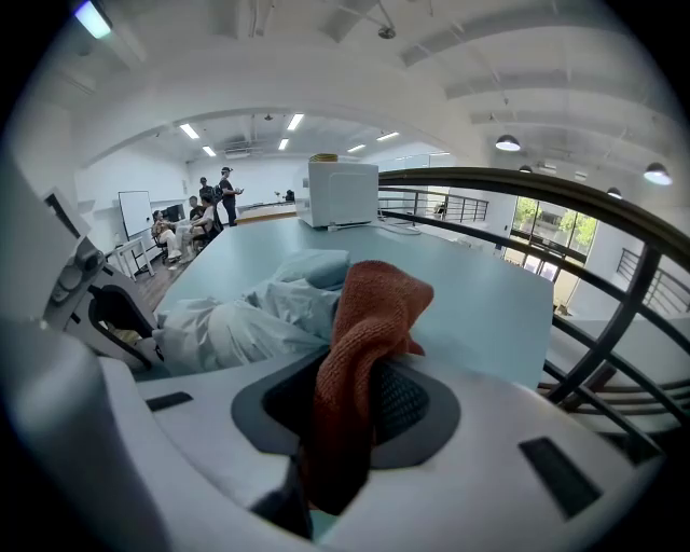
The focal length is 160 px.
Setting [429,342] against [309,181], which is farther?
[309,181]

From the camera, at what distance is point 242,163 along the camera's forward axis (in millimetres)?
4245

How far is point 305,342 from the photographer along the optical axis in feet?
0.35

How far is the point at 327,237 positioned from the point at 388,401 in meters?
0.50

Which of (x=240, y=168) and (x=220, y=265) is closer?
(x=220, y=265)

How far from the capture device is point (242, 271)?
320 mm

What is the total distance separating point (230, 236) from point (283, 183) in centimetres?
533.3

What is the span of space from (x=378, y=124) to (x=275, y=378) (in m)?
3.55

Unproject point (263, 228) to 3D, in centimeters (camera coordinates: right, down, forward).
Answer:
(-40.7, -20.5, 72.3)

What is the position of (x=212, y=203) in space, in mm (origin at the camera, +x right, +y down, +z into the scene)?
(-2736, -1364, 2612)

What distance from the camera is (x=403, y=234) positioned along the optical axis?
0.57 metres

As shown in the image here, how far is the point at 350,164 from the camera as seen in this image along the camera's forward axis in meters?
0.55

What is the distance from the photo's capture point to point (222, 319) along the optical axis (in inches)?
4.49

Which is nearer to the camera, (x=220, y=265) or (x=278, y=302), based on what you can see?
(x=278, y=302)

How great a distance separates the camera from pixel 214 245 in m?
0.51

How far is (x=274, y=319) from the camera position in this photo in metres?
0.11

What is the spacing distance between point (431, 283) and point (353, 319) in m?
0.23

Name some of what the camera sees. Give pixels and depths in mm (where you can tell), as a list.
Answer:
- rust-red knitted cloth (361,356): 79 mm
- black railing (623,325)
- canopy (258,318): 112 mm
